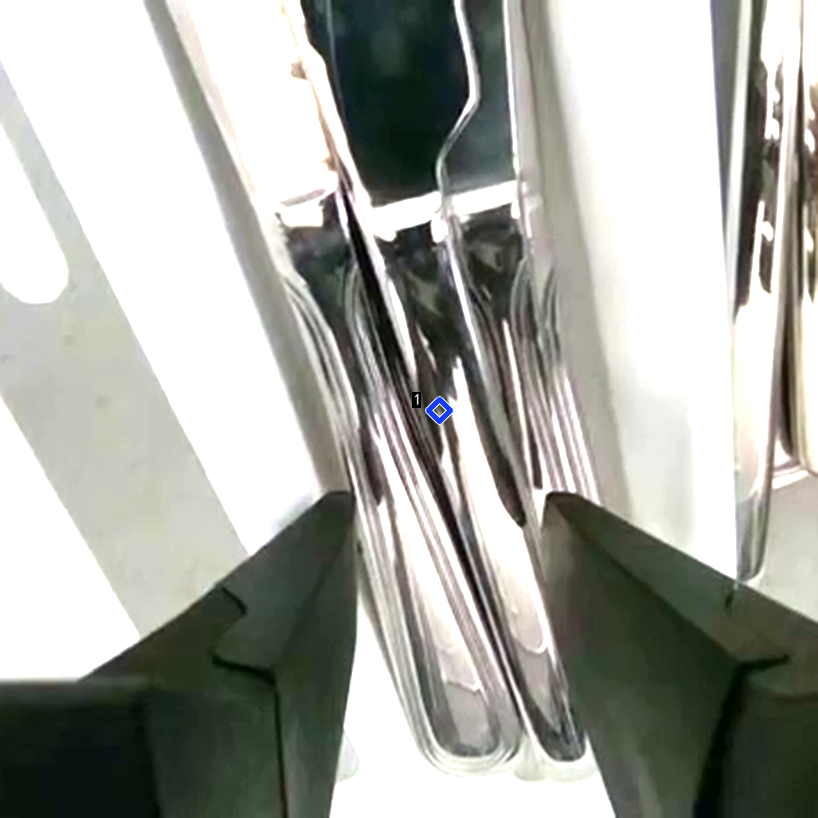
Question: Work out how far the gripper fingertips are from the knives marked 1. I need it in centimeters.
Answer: 1.9 centimeters

